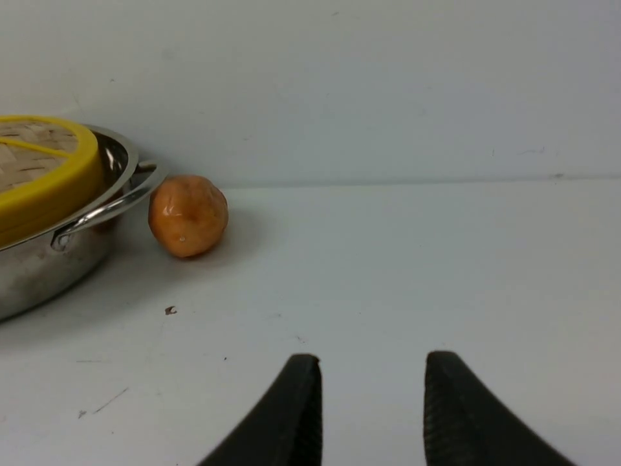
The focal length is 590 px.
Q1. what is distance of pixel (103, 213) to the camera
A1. 0.439 meters

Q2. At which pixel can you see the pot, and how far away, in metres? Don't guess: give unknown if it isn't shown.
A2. (4, 285), 0.417 meters

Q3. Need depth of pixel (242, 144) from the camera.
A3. 0.614 meters

